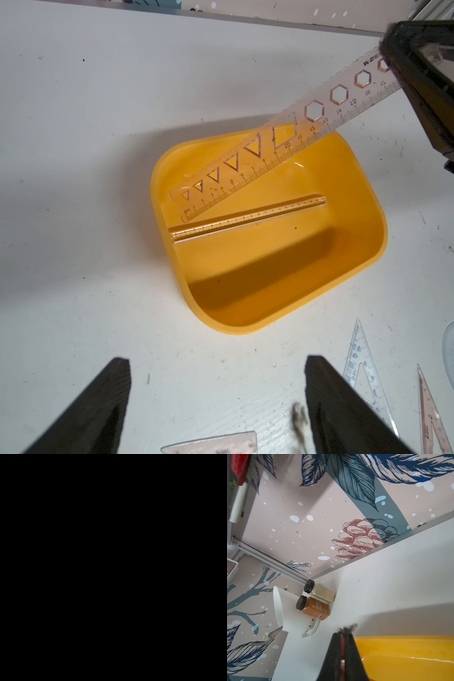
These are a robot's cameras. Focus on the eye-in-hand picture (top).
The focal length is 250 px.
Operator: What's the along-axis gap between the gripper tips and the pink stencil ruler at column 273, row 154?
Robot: 13.5 cm more.
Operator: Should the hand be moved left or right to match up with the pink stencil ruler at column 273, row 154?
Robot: Right, judging by the image.
